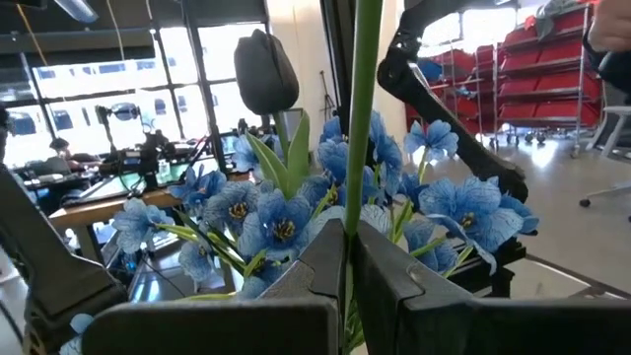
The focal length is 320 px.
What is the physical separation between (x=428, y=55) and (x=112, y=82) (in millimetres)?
3671

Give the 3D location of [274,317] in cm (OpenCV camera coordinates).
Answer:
(-0.5, 1.5, 3.5)

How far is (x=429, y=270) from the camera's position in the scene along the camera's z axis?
0.070 m

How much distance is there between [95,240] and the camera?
4.778ft

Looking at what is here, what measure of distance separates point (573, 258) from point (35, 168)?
14.091ft

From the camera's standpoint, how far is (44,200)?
2920mm

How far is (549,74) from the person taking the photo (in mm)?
3514

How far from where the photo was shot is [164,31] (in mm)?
3694

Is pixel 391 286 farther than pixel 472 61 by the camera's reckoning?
No

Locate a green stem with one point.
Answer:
(361, 118)

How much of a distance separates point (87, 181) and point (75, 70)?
1.262m

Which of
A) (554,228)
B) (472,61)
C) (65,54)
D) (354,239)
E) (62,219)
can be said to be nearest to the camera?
(354,239)

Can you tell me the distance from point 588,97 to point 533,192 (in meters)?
1.537

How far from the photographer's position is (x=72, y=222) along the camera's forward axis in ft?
4.411

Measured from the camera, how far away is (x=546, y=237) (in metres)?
2.077

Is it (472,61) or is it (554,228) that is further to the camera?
(472,61)

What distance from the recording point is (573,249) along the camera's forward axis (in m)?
1.888

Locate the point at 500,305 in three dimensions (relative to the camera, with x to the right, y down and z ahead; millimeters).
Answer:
(20, 14, 35)
